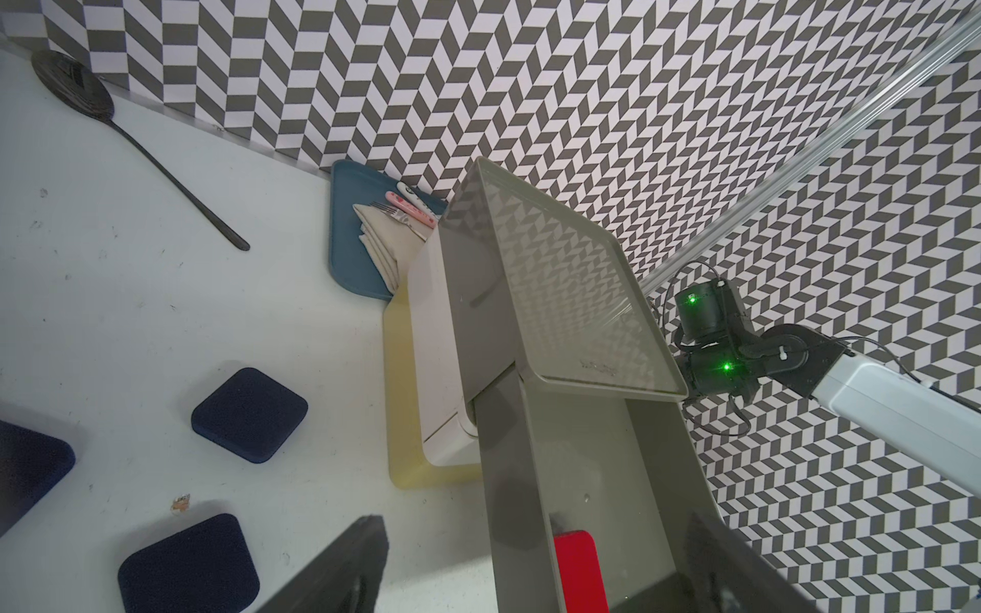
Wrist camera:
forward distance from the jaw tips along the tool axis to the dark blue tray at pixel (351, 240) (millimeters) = 357
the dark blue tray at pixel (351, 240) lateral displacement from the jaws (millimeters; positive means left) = 203
